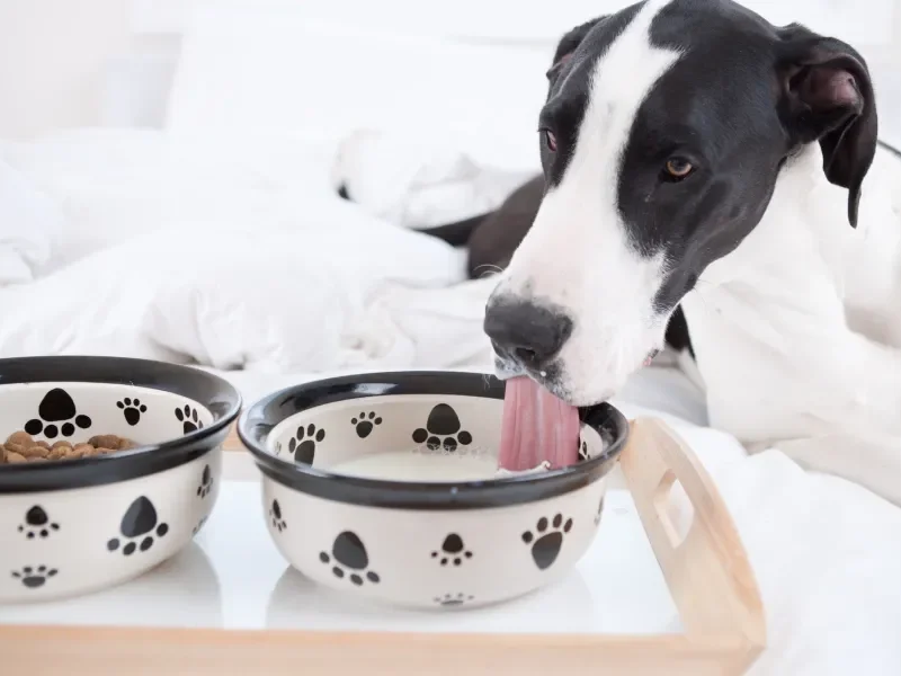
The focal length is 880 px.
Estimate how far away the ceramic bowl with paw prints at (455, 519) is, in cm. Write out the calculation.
Opposite edges: (237, 433), (627, 433)
Actual span ≈ 24.4 cm
Span in pixels = 627 − 237 = 390 px
Distance from the camera = focal length × actual span / span in pixels = 880 × 24.4 / 390 = 55.1 cm
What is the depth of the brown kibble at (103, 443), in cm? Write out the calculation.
Opposite edges: (88, 440), (125, 444)
Actual span ≈ 2.9 cm
Span in pixels = √((125 − 88)² + (444 − 440)²) = 37 px
Distance from the camera = focal length × actual span / span in pixels = 880 × 2.9 / 37 = 69.0 cm
